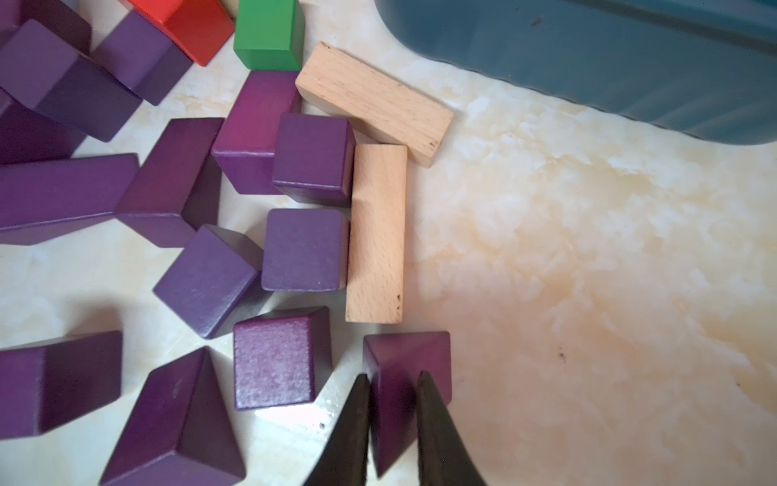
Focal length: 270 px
1. State whether the purple brick at pixel x=176, y=448 appears to the left or right of the gripper in the photo.
Left
2. Is the teal storage bin at pixel x=673, y=65 positioned on the left of my jaws?
No
3. In this photo, which way must the purple brick at pixel x=176, y=448 travel vertically to reach the teal storage bin at pixel x=673, y=65: up or down?
Up
4. Say the robot moves its gripper 27 millimeters forward in the direction it's pointing. Would the fingertips end up past where they'd be level with the teal storage bin at pixel x=673, y=65?
No
